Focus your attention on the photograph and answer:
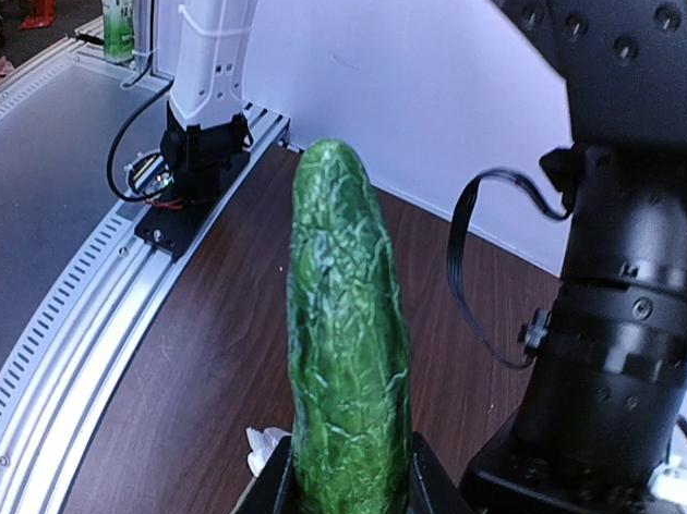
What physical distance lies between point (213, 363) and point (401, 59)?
44.9 cm

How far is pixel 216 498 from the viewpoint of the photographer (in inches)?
11.12

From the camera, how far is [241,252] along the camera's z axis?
1.424 ft

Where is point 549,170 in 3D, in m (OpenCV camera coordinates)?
(0.077, -0.033, 0.122)

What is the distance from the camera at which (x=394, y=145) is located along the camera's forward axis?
0.565 m

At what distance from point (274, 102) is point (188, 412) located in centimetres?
49.3

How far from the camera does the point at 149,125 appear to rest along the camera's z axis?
49.2 cm

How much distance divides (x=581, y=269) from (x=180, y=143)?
349mm

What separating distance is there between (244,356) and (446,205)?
16.35 inches

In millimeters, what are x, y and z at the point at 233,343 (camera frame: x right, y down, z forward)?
(-116, 92, 373)

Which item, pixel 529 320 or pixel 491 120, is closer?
pixel 491 120

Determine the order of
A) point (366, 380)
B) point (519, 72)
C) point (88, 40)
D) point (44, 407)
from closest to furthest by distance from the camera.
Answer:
point (366, 380), point (44, 407), point (519, 72), point (88, 40)

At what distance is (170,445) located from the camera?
0.970 feet

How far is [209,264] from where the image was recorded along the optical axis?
0.413 metres

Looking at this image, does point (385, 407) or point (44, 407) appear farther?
point (44, 407)

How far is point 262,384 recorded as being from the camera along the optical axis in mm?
359

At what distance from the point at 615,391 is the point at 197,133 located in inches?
14.10

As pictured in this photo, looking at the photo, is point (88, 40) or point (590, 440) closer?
point (590, 440)

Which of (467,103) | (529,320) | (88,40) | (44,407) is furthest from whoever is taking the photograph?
(88,40)

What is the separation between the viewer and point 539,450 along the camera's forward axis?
9.0 centimetres

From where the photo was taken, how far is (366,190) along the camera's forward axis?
7.2 cm

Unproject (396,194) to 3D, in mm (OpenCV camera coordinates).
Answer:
(90, -106, 619)
